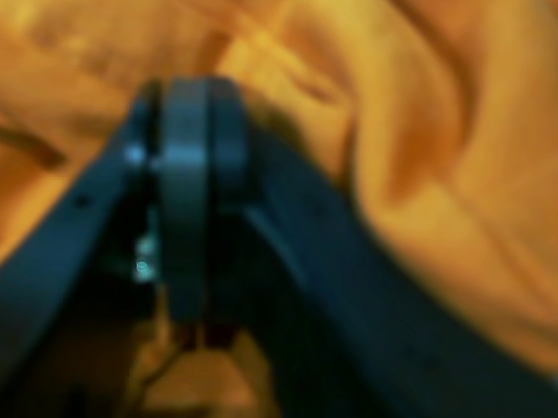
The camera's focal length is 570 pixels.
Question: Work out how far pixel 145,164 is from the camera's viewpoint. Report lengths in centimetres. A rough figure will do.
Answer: 9 centimetres.

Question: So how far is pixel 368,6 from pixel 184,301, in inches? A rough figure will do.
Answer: 3 inches.

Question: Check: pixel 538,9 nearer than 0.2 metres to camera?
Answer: Yes.

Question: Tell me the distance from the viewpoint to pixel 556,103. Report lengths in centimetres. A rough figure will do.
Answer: 11 centimetres.

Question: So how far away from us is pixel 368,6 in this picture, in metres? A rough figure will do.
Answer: 0.11 metres.

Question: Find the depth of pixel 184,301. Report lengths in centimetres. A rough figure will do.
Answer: 10 centimetres.

